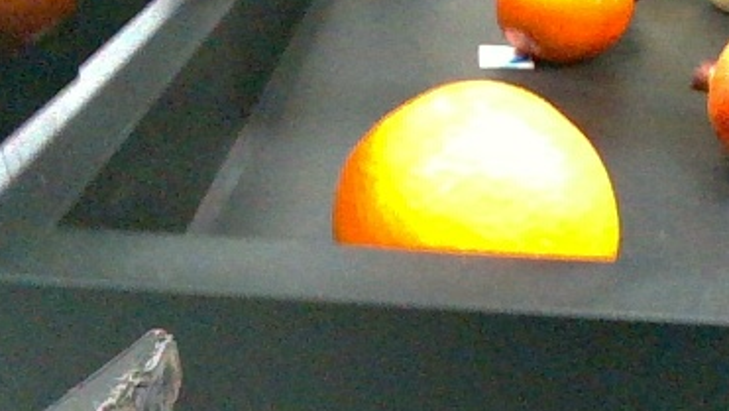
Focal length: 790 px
Operator: Determine the axial distance between the fingertips and the half-hidden orange at (478, 170).
Robot: 0.125 meters
